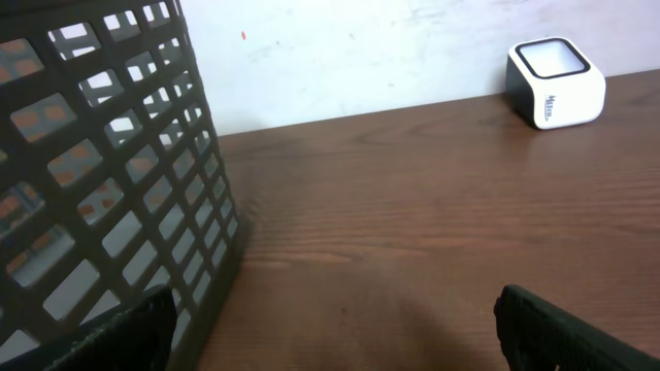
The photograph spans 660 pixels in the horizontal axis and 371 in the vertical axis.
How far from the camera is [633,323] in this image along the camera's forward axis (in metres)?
0.229

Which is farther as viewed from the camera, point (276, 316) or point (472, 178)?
point (472, 178)

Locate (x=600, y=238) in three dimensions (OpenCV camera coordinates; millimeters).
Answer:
(235, 46, 290)

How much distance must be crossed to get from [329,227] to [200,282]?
15.2 centimetres

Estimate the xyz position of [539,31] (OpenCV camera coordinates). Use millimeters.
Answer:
(324, -242, 518)

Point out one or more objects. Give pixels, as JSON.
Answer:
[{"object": "grey mesh basket", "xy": [103, 186]}]

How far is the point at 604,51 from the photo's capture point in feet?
1.727

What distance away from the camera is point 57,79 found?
5.80 inches

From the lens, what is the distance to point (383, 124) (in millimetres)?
559

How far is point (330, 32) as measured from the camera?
0.541 m

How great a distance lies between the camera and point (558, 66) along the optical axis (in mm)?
443

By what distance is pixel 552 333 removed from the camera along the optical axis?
0.070 m

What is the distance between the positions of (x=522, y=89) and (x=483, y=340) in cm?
36.9

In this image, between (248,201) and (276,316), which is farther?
(248,201)

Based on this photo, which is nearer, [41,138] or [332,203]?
[41,138]

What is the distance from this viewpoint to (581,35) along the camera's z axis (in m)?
0.517

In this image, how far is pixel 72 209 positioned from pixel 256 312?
0.604 feet

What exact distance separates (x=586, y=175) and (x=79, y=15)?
1.477 ft
